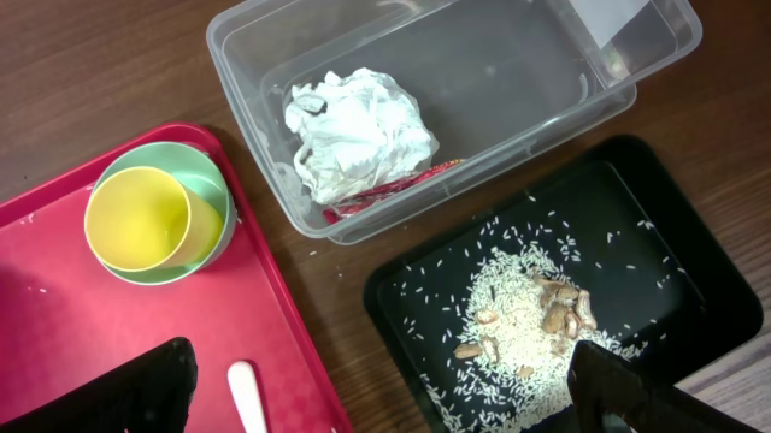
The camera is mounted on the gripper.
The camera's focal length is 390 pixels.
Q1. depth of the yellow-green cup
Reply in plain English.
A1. Around 32.5 centimetres.

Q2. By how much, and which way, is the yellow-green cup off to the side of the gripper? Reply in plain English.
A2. Close to 19.2 centimetres to the left.

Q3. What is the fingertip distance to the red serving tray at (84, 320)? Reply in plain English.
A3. 37.4 centimetres.

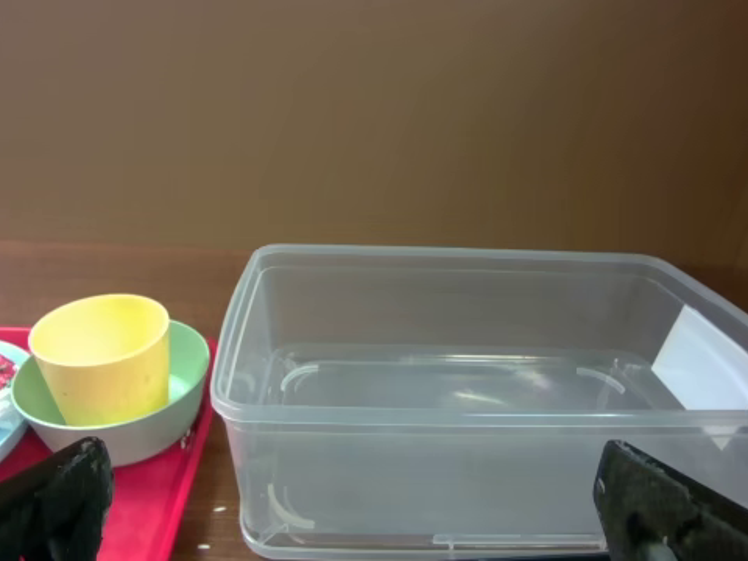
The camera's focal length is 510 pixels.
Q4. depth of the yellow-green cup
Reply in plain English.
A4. Around 32.4 centimetres.

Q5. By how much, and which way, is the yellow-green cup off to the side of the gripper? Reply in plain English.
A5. Close to 16.4 centimetres to the left.

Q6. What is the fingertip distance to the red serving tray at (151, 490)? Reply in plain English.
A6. 25.0 centimetres.

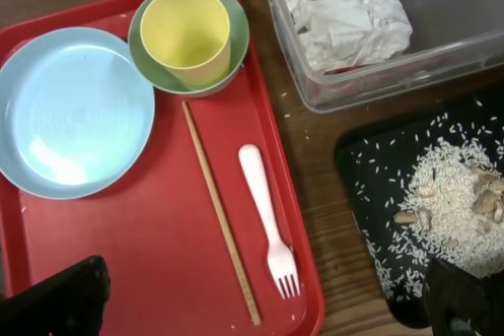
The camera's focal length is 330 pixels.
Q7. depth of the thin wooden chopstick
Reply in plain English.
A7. Around 33.0 centimetres.

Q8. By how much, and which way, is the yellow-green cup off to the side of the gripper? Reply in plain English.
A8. Close to 7.3 centimetres to the left.

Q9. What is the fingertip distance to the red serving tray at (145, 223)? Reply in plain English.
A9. 27.7 centimetres.

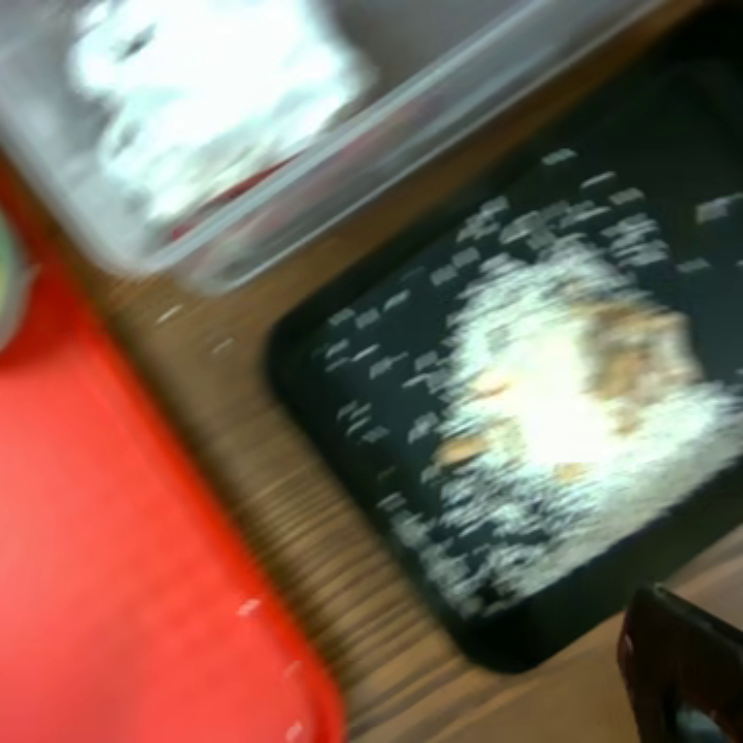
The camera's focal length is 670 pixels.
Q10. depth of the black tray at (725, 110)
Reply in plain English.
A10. Around 31.1 centimetres.

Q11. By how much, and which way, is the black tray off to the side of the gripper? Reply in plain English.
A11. Close to 19.8 centimetres to the right.

